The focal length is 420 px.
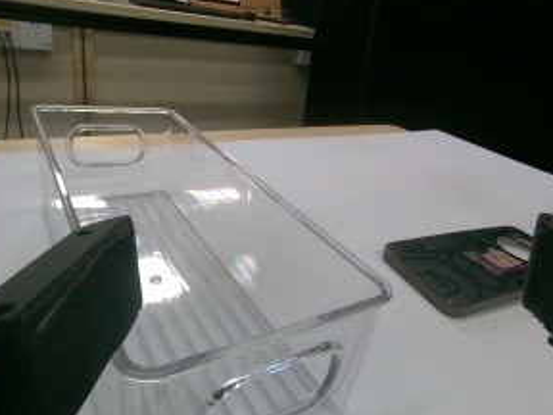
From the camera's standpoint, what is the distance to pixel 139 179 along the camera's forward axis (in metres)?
0.349

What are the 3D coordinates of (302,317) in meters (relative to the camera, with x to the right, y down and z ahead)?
(0.013, 0.056, 0.212)

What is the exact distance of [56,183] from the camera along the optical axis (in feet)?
0.619

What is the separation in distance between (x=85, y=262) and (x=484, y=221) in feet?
1.375

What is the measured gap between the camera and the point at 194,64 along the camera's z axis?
165.3cm

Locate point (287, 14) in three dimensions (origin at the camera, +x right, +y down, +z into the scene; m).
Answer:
(0.060, -1.073, 2.305)

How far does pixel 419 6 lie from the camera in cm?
153.3

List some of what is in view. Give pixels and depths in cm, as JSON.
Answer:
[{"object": "phone case", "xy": [469, 268], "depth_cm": 30.3}]

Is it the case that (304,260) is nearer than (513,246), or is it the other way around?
(304,260)

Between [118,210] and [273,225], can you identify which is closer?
[273,225]

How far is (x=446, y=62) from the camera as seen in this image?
1.449 metres

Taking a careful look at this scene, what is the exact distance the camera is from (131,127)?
1.070ft

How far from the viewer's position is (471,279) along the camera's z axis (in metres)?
0.290

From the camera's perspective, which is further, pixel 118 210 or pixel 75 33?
pixel 75 33

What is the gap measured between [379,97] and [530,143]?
63.6 centimetres

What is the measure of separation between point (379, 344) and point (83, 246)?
0.642 feet

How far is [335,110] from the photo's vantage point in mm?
1648

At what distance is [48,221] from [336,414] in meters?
0.217
